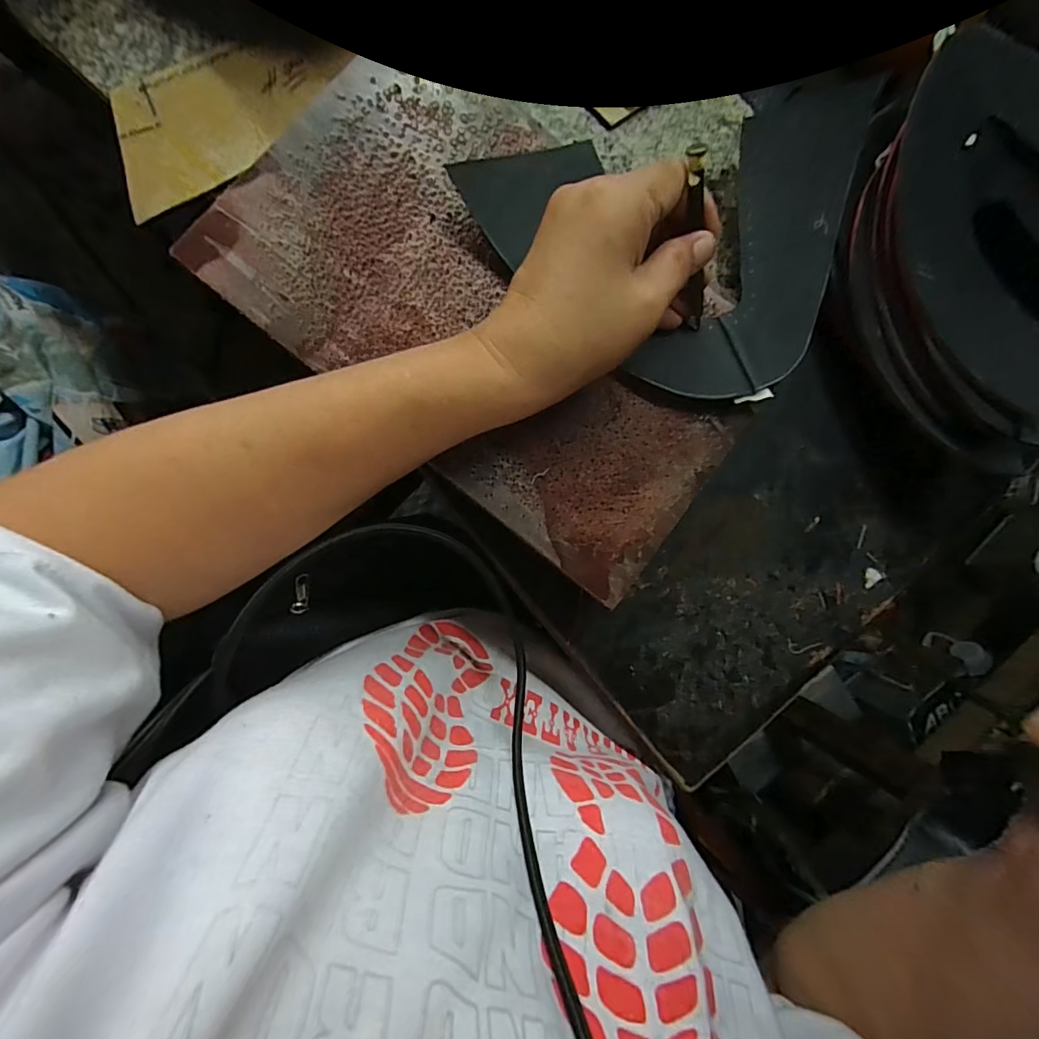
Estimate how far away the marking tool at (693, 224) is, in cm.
24.0
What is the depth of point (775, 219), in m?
0.266
